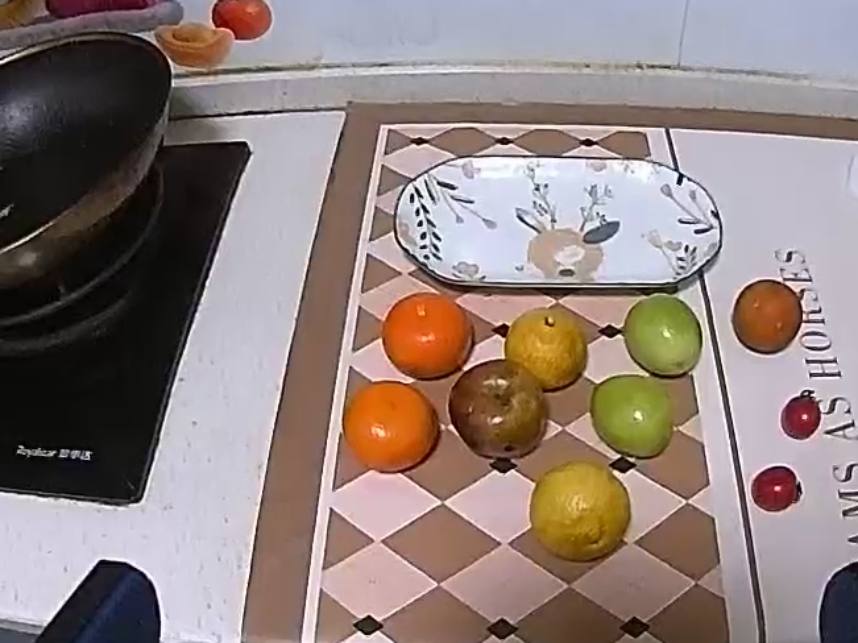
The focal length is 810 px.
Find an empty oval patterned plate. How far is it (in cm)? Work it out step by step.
Location: (560, 223)
Opposite edges: (393, 221), (722, 225)
Span in the image = √((722 − 393)² + (225 − 221)²) = 329 px
Physical span ≈ 28.1 cm
Distance from the camera = focal length × physical span / span in the image = 810 × 28.1 / 329 = 69.2 cm
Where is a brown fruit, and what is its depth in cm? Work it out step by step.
Location: (498, 407)
Opposite edges: (477, 368), (521, 457)
Span in the image = √((521 − 477)² + (457 − 368)²) = 99 px
Physical span ≈ 6.5 cm
Distance from the camera = focal length × physical span / span in the image = 810 × 6.5 / 99 = 53.2 cm
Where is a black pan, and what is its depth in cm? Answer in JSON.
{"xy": [13, 181], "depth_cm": 65.8}
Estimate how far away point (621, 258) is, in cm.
66.4
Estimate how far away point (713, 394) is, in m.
0.584
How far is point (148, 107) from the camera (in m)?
0.614
